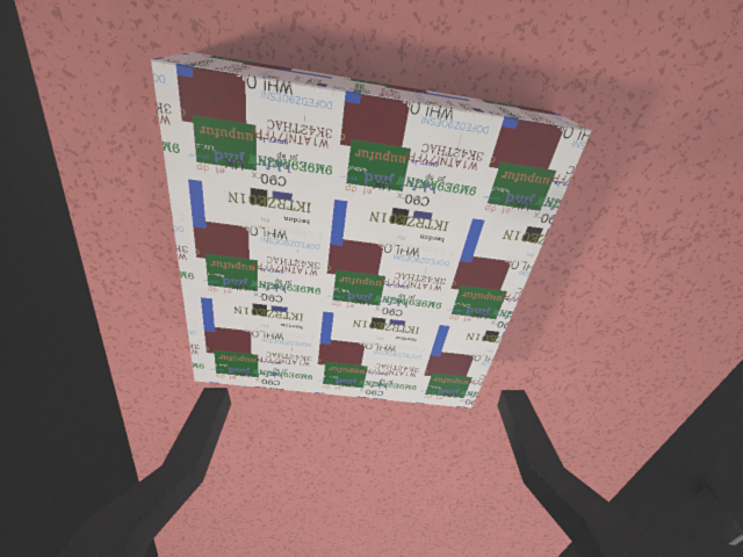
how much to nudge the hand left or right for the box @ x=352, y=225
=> Left 0.3 inches.
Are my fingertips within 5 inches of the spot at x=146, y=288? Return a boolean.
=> False
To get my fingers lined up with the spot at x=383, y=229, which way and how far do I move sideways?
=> Right 0.4 inches.
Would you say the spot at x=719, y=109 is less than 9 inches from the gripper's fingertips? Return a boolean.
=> False
